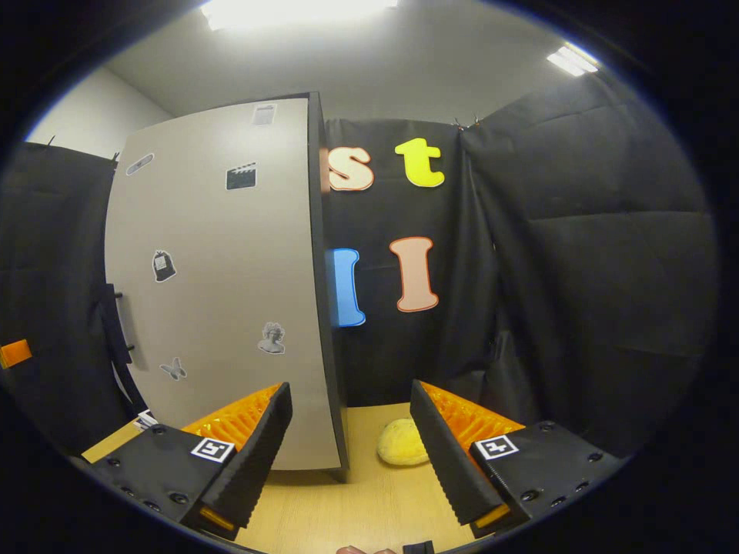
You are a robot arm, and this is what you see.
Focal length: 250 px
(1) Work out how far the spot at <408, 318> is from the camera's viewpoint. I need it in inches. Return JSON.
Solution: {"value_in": 35.9}
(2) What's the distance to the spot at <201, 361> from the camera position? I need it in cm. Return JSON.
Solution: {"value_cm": 27.8}
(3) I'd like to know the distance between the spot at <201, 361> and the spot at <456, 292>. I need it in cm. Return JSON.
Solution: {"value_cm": 90.5}
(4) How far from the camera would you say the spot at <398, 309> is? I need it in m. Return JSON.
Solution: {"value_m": 0.899}
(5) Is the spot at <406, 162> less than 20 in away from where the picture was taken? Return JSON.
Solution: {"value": false}
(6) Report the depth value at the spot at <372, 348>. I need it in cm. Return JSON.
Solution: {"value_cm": 87.2}
